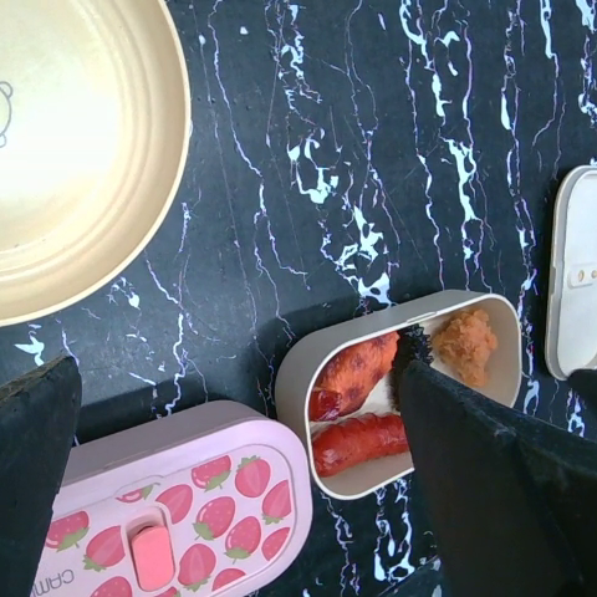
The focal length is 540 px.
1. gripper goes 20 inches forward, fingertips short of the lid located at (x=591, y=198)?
No
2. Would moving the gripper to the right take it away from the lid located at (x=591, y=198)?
No
